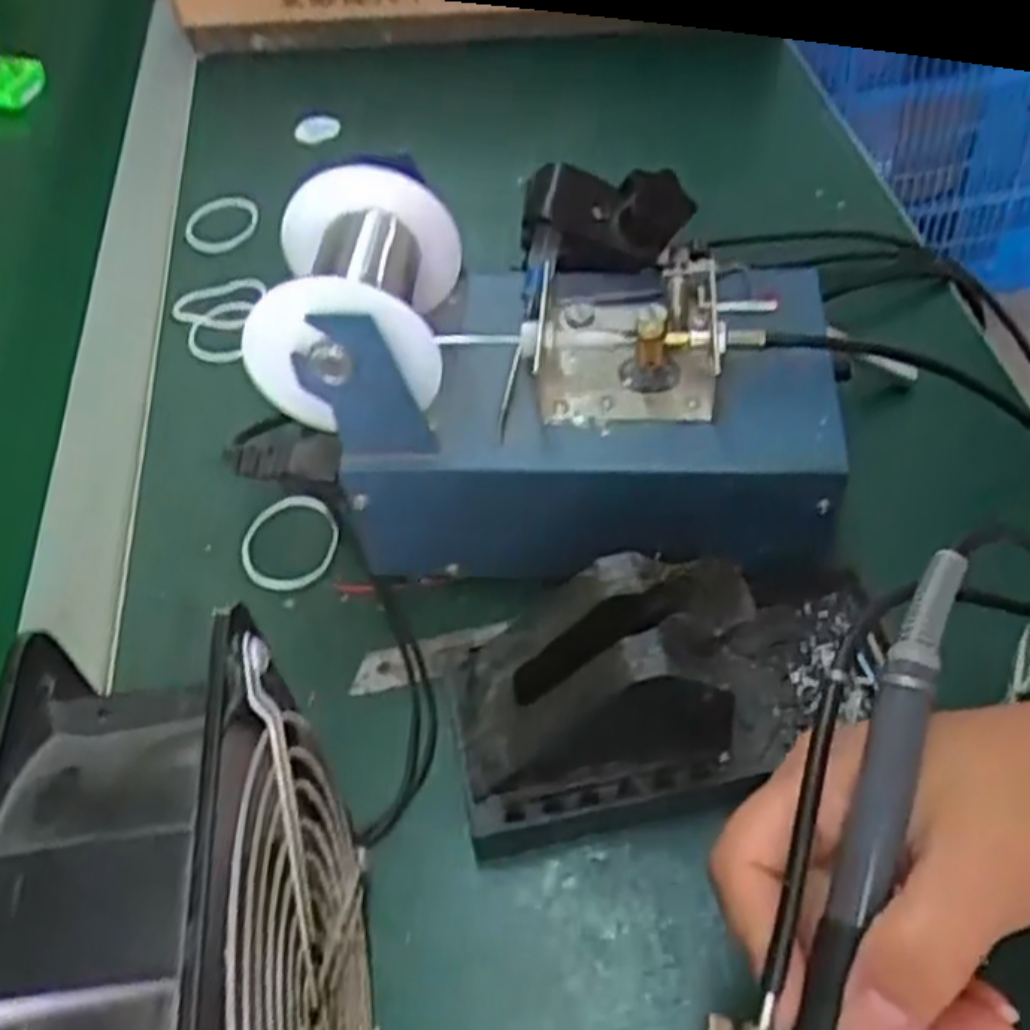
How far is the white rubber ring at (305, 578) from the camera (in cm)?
43.8
